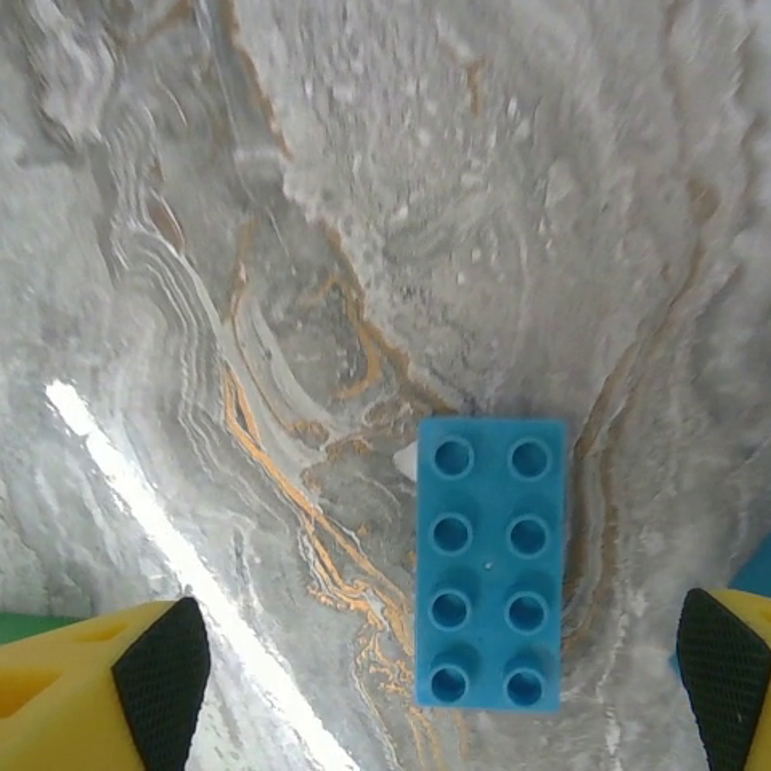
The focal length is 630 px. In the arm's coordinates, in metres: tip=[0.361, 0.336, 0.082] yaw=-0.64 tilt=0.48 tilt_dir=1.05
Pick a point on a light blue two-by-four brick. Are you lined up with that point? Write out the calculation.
Light blue two-by-four brick: pixel (492, 562)
Where the gripper would land: (452, 557)
Error right in the picture ≈ 0.008 m
Error up in the picture ≈ -0.001 m
Picture right, in the arm's axes = (cos(yaw), sin(yaw)) = (cos(-0.64), sin(-0.64)) = (0.802, -0.597)
Picture up, in the arm's axes = (-sin(yaw), cos(yaw)) = (0.597, 0.802)
Move = error right * picture right + error up * picture up = 0.008 * (0.802, -0.597) + (-0.001) * (0.597, 0.802) = (0.006, -0.006) m
Goal = tip + move = (0.361, 0.336) + (0.006, -0.006) = (0.367, 0.330) m
Distance to move = sqrt(0.006^2 + (-0.006)^2) = 0.008 m
Lined up (within 0.02 m)? 0.008 < 0.02, so yes
